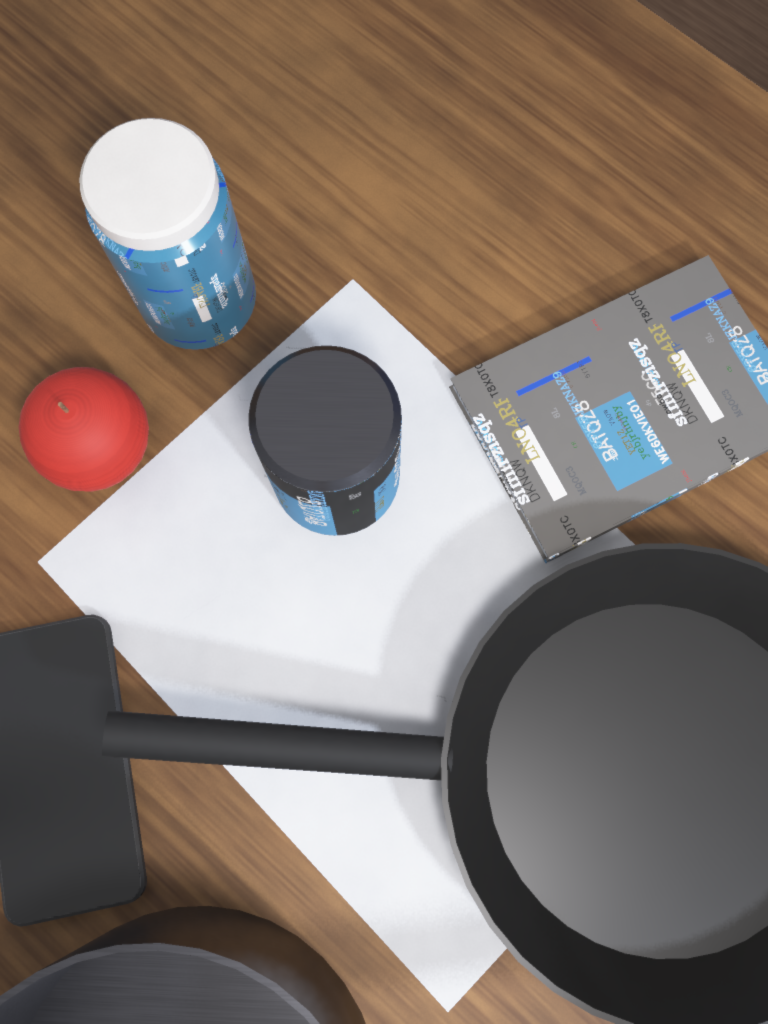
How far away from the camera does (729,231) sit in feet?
1.996

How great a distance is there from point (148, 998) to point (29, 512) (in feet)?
0.896

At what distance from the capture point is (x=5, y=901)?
513 mm

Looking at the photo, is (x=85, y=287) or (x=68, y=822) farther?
(x=85, y=287)

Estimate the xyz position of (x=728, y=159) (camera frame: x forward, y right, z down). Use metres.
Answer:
(0.620, 0.219, -0.224)

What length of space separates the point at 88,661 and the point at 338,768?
158mm

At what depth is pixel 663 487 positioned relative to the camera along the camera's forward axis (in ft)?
1.823

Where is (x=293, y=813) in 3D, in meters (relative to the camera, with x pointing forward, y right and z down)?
(0.530, -0.049, 0.164)

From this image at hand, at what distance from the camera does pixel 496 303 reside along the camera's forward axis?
0.598 m

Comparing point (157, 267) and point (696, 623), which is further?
point (696, 623)

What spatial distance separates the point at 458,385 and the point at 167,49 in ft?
0.996

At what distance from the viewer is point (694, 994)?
1.591 feet

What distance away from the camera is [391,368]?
58.9cm

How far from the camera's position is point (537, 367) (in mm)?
573

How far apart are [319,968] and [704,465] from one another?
1.117 ft

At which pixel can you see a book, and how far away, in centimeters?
(622, 407), 56.7 centimeters

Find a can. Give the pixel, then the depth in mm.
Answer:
(329, 438), 463 mm

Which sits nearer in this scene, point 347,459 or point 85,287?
point 347,459

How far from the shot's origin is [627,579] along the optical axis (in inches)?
21.00
